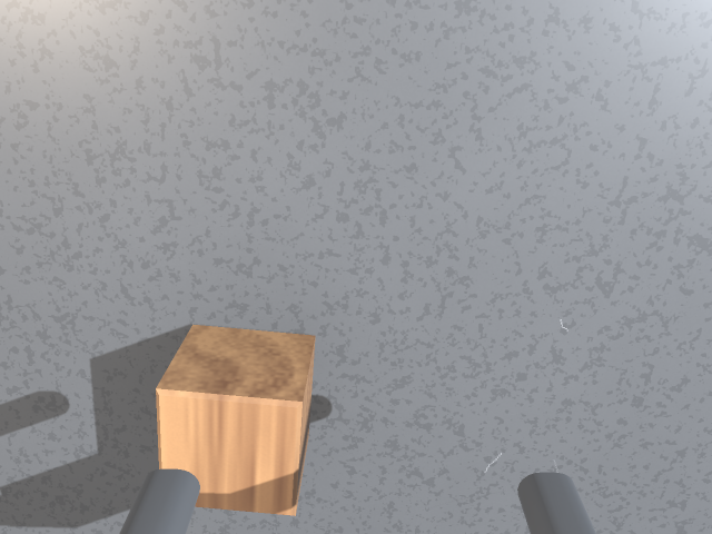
How far is the block from the end of the gripper fingers?
[1] 47 millimetres
[2] 91 millimetres
[3] 351 millimetres
[4] 179 millimetres
=> [1] 47 millimetres
The gripper needs to line up with pixel (543, 465); what side-to-side move does that take?
[1] left: 69 millimetres
[2] right: 69 millimetres
=> [2] right: 69 millimetres
For this frame, decide whether the end effector is aligned with pixel (431, 398) to within 20 millimetres.
[1] Yes
[2] No
=> [2] No
To get the tool pointing straight at pixel (76, 241), which way do I go and by how much?
[1] right: 94 millimetres and up: 36 millimetres
[2] right: 94 millimetres and down: 36 millimetres
[3] left: 94 millimetres and up: 36 millimetres
[4] left: 94 millimetres and down: 36 millimetres
=> [3] left: 94 millimetres and up: 36 millimetres
What distance along the pointing axis separates the jaws from pixel (543, 465)?
[1] 141 millimetres
[2] 71 millimetres
=> [2] 71 millimetres
Pixel (431, 398): still ahead of the fingertips after they advance 30 millimetres in the direction they face?
[1] Yes
[2] No
=> [1] Yes
